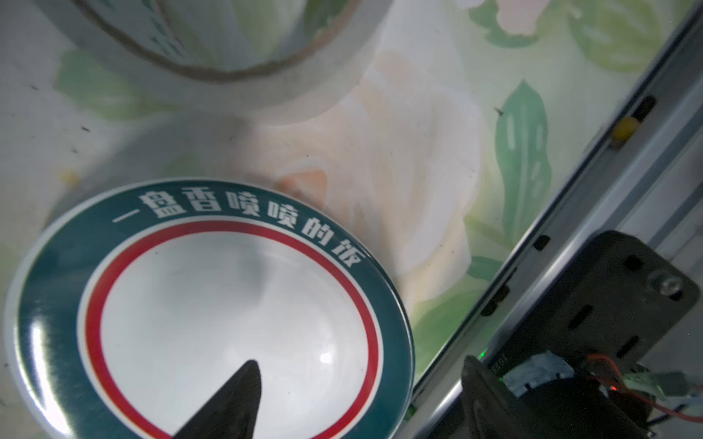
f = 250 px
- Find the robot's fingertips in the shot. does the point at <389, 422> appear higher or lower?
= lower
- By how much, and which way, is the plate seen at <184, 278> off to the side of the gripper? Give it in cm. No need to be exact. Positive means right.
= -8
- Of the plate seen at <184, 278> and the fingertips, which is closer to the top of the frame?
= the plate seen at <184, 278>
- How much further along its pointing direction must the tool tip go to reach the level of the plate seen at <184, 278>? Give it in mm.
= 35
